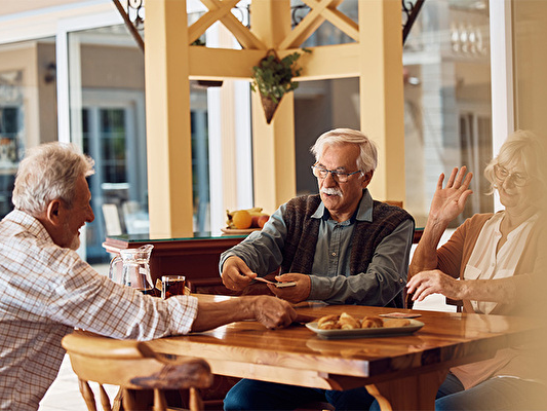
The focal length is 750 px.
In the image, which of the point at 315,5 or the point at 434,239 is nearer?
the point at 434,239

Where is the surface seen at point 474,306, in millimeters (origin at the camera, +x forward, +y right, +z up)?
(2501, 673, -338)

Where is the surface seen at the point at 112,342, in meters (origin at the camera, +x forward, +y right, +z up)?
(1.45, -0.31, -0.27)

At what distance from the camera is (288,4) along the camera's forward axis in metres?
5.20

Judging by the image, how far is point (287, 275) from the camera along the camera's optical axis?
240cm

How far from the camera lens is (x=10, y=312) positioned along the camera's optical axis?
179cm

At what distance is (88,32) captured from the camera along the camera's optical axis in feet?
25.2

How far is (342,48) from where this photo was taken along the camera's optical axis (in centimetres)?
491

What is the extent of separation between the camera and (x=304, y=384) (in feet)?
5.23

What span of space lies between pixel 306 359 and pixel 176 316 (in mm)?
461

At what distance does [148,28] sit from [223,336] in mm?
3170

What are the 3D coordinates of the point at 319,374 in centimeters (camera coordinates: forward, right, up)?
(156, 10, -35)

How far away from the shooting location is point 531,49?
18.6 inches

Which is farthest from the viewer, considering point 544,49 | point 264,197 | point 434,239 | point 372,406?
point 264,197

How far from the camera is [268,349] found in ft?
5.54

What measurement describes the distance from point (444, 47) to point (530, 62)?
6469 millimetres

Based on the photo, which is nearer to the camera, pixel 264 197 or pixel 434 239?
pixel 434 239

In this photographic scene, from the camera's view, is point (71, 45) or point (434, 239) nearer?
point (434, 239)

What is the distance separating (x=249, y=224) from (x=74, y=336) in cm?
250

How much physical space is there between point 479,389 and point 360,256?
2.27 feet

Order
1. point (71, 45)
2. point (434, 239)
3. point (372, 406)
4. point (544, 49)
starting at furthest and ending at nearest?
point (71, 45)
point (434, 239)
point (372, 406)
point (544, 49)

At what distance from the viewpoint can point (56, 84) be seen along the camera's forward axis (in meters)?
7.86

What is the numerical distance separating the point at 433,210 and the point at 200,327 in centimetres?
114
